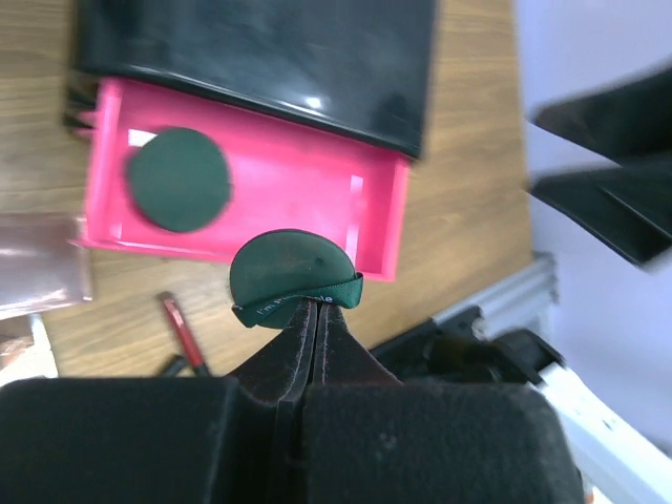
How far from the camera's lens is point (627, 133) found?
27.4cm

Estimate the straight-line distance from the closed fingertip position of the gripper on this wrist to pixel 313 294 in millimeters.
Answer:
16

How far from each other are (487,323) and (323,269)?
533mm

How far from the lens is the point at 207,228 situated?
0.22 metres

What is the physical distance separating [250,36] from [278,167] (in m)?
0.08

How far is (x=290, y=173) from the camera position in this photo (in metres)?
0.25

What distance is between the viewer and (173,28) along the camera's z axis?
160 mm

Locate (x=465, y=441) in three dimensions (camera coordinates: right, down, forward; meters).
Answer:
(0.010, 0.014, 0.031)

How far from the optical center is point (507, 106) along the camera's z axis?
23.39 inches

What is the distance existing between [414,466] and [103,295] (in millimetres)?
344

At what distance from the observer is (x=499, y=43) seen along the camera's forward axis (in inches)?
22.44

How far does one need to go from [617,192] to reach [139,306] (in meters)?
0.34

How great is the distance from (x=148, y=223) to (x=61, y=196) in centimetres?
14.4

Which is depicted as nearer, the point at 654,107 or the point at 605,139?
the point at 654,107

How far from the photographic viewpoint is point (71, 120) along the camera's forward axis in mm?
264

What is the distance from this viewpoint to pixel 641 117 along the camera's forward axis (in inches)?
10.38

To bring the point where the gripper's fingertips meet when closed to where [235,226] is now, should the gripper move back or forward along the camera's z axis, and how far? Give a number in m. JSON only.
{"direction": "forward", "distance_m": 0.083}

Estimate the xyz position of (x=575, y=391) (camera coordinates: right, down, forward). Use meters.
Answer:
(0.233, 0.132, 0.400)

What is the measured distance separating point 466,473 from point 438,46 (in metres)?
0.56

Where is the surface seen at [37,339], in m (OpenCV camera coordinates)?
(-0.213, 0.059, 0.288)

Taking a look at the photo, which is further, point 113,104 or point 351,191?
point 351,191

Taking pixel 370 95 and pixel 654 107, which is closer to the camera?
pixel 370 95

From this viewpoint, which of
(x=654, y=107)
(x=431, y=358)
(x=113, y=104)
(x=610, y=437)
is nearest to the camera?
(x=113, y=104)

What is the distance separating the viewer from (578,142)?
290 millimetres

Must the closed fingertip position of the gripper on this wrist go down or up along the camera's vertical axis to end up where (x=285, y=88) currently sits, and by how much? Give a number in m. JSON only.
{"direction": "up", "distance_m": 0.096}

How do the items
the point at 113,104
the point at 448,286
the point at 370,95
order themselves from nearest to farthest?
the point at 113,104 → the point at 370,95 → the point at 448,286

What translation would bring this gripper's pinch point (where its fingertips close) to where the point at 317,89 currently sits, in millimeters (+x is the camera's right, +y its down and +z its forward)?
(-4, -100, 50)
